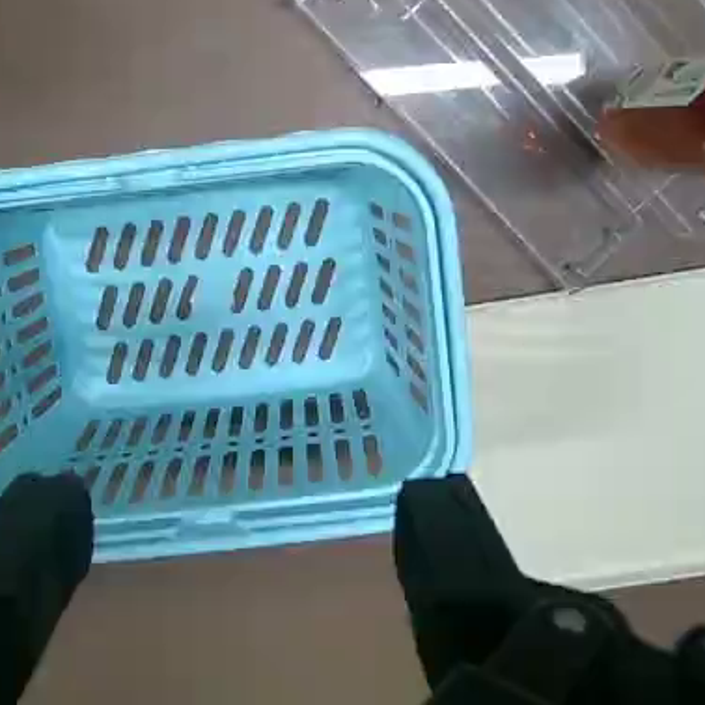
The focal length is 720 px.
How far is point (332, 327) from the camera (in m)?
0.580
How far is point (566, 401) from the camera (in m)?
0.590
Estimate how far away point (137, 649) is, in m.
0.636
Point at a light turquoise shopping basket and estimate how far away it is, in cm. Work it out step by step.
Position in the image: (172, 163)
Opposite edges: (154, 152), (202, 553)
Size in pixels = √((202 − 154)² + (553 − 152)²) = 404 px
Physical size ≈ 23.3 cm
Depth = focal length × physical size / size in pixels = 720 × 23.3 / 404 = 41.5 cm
